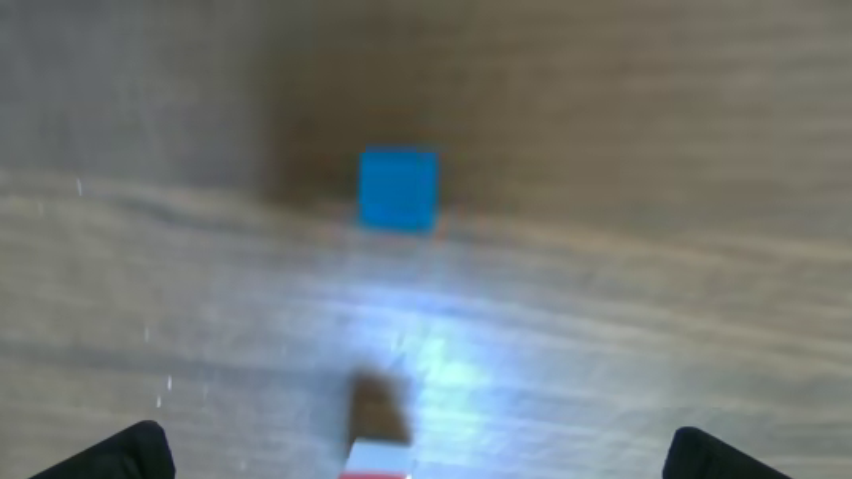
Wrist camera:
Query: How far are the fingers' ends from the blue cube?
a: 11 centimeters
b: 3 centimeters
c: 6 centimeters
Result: a: 11 centimeters
